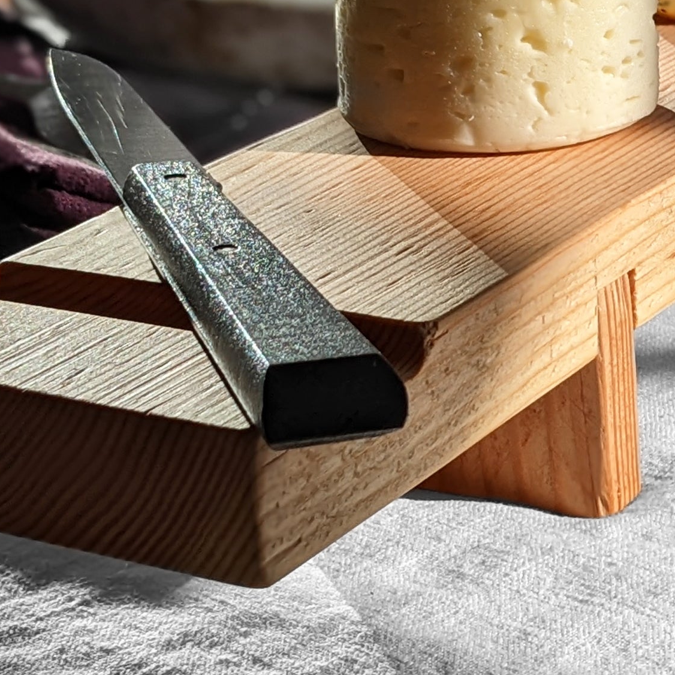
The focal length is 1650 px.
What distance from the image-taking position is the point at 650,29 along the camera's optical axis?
0.52m

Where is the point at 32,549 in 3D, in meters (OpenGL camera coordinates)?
(-0.09, -0.06, -0.49)

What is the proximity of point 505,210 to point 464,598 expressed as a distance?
11 centimetres

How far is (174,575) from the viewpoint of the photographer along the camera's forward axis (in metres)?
0.48

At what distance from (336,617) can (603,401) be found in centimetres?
10

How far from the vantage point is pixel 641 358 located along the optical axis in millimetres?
620

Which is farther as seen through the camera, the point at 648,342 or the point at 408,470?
the point at 648,342

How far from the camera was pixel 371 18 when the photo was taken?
499mm

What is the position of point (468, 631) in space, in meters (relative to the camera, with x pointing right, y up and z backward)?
(0.04, -0.08, -0.46)

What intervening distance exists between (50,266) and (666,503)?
208 millimetres

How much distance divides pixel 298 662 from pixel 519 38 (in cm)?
19

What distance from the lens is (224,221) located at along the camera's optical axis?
0.41 meters

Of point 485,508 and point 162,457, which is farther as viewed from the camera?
point 485,508

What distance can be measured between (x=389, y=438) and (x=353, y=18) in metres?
0.17

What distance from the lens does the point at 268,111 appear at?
2.77 feet

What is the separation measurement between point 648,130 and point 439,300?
0.50 ft

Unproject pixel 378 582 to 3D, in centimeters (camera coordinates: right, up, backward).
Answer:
(1, -7, -48)

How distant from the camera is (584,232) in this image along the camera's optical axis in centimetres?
45

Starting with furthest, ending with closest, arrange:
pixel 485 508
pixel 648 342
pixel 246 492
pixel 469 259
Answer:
pixel 648 342
pixel 485 508
pixel 469 259
pixel 246 492

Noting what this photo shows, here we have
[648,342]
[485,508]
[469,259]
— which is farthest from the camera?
[648,342]

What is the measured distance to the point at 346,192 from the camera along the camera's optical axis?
0.49 m

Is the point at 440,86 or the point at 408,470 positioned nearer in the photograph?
the point at 408,470

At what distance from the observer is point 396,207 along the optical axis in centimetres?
48
